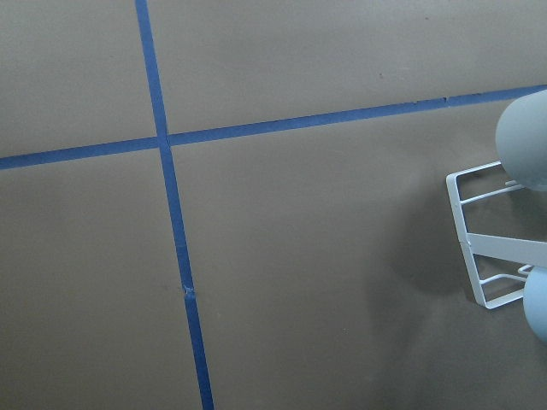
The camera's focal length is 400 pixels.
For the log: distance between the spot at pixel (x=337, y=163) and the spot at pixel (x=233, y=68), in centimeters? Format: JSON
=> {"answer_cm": 12.7}
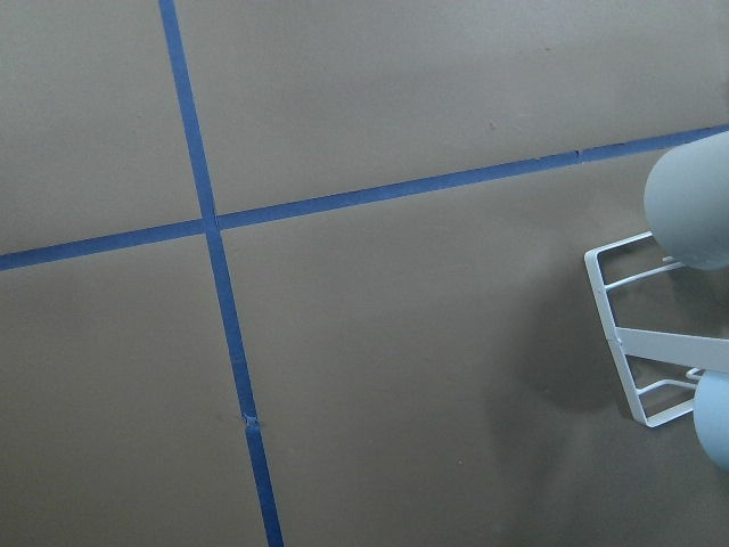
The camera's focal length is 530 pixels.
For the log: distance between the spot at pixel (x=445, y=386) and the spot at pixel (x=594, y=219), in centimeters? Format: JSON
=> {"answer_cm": 16.4}
